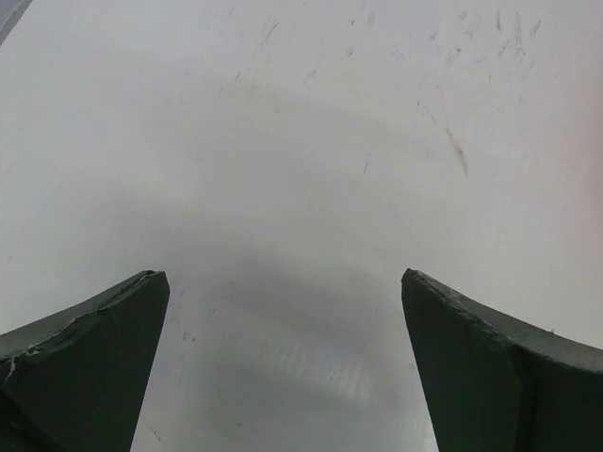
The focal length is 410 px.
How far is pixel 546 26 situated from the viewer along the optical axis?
0.237 m

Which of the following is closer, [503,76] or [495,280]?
[495,280]

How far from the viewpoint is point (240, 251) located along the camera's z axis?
19.0 cm

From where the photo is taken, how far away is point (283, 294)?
0.603 ft

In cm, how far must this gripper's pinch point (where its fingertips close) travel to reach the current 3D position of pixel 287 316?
3.7

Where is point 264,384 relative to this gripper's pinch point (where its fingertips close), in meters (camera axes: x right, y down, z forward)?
(-0.009, 0.047, 0.021)

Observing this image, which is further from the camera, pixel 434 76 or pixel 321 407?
pixel 434 76

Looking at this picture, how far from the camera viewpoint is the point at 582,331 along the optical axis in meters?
0.179

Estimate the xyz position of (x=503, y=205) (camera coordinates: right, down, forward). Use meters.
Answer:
(0.097, -0.010, 0.199)

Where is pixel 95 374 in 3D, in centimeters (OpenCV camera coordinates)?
(-4.9, 3.5, 9.4)

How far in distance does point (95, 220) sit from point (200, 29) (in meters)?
0.127

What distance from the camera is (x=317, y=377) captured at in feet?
0.563

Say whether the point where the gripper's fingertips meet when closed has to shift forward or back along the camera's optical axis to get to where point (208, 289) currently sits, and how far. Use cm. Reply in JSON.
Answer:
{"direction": "forward", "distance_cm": 3.5}

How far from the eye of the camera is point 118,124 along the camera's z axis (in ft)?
0.705

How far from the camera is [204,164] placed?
0.206m

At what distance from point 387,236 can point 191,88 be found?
0.434ft

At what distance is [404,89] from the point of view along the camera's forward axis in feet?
0.728

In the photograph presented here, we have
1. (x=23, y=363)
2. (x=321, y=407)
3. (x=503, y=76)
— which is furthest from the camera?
(x=503, y=76)

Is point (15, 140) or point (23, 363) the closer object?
point (23, 363)

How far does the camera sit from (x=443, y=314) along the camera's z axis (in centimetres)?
11.1

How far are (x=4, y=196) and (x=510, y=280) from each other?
24.8 centimetres

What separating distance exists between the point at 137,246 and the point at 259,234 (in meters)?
0.059

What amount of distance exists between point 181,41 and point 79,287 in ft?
0.485

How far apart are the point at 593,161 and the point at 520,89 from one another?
0.169 ft

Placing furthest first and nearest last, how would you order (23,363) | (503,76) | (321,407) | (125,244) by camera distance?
1. (503,76)
2. (125,244)
3. (321,407)
4. (23,363)

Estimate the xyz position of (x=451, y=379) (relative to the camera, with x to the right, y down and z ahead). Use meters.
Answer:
(0.039, 0.039, 0.106)

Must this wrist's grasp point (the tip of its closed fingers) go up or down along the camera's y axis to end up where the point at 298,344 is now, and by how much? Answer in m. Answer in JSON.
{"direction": "down", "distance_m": 0.031}
